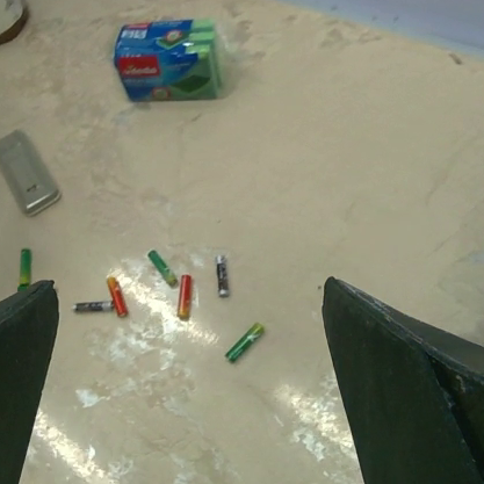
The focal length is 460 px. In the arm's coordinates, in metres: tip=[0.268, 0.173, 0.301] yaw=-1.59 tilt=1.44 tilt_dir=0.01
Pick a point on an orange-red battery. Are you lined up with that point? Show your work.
Orange-red battery: at (186, 283)
Where the gripper would land, going straight down: (258, 429)
Gap right in the picture ≈ -0.061 m
Gap up in the picture ≈ 0.136 m
Picture right, in the arm's axes = (cos(yaw), sin(yaw)) = (cos(-1.59), sin(-1.59)) = (-0.019, -1.000)
Picture up, in the arm's axes = (-sin(yaw), cos(yaw)) = (1.000, -0.019)
Move = gap right × picture right + gap up × picture up = -0.061 × (-0.019, -1.000) + 0.136 × (1.000, -0.019) = (0.137, 0.058) m
New position = tip + move = (0.268, 0.173) + (0.137, 0.058) = (0.405, 0.231) m
Distance to move = √(0.137² + 0.058²) = 0.149 m
Lined up (within 0.02 m)? 0.149 ≥ 0.02, so no
